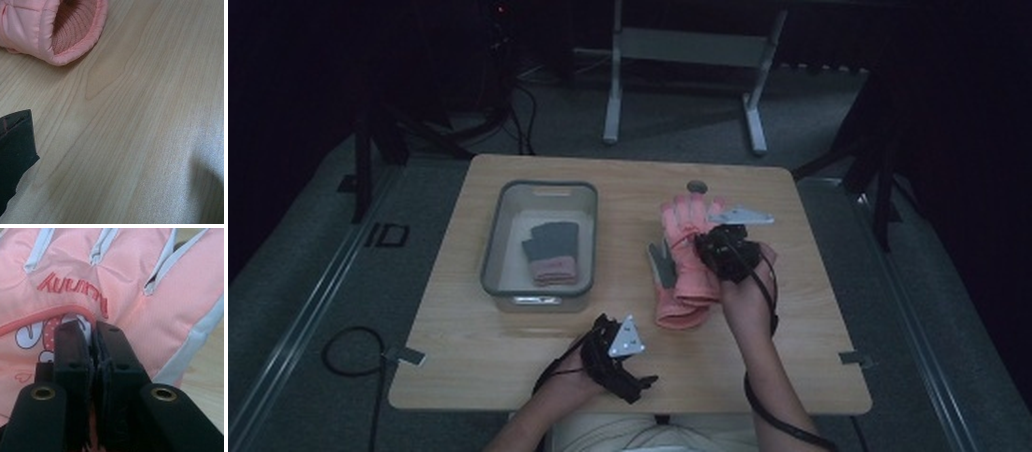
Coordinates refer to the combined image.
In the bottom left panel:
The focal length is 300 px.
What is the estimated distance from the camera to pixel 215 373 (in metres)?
0.300

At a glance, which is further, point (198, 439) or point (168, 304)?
point (168, 304)

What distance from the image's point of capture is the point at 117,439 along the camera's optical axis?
0.267 ft

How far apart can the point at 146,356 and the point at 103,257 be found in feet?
0.194

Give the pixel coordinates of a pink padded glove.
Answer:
(109, 257)

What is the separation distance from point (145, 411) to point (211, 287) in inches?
3.31

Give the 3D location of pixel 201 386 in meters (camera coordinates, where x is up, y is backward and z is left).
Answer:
(-0.042, -0.289, -0.078)

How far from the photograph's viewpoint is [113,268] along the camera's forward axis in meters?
0.152

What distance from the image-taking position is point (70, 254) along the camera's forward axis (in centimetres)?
15.7

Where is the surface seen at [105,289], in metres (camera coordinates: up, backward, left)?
(0.024, -0.144, 0.004)

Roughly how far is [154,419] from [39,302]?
89 mm

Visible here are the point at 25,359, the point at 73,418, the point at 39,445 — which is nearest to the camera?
the point at 39,445

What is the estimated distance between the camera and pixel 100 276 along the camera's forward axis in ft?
0.489

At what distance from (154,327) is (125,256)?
43mm

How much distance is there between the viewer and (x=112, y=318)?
139 mm

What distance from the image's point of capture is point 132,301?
143 mm

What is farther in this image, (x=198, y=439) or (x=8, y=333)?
(x=8, y=333)

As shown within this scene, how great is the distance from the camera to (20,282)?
145 mm
